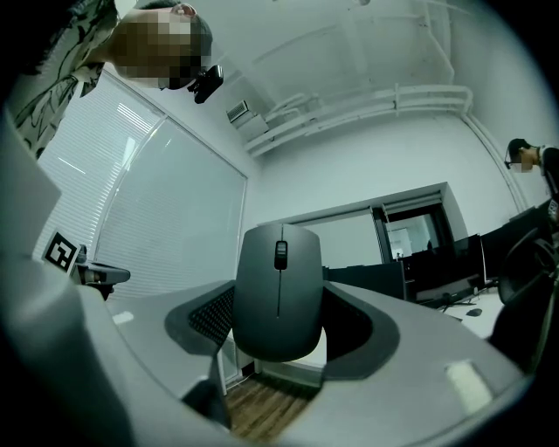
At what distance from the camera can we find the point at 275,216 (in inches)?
61.30

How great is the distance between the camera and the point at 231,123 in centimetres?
152.6

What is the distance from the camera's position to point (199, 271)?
0.953 meters

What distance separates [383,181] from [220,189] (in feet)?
5.328

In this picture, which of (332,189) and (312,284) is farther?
(332,189)

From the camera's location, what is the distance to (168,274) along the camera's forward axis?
735mm

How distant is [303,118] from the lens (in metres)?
1.281

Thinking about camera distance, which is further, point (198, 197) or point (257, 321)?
point (198, 197)

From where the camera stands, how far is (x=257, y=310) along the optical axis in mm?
84

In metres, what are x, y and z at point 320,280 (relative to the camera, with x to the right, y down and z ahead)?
(0.033, 0.049, 0.099)

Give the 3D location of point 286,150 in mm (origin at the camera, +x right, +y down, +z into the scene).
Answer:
(122, -1085, 1896)

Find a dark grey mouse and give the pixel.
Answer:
[278, 293]

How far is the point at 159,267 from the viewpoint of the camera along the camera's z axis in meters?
0.692

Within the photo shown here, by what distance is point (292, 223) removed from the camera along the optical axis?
157.9 centimetres

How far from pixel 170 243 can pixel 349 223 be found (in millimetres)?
1572

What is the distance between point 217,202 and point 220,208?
0.219 ft

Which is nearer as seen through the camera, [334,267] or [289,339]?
[289,339]

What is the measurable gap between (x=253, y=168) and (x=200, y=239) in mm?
1269
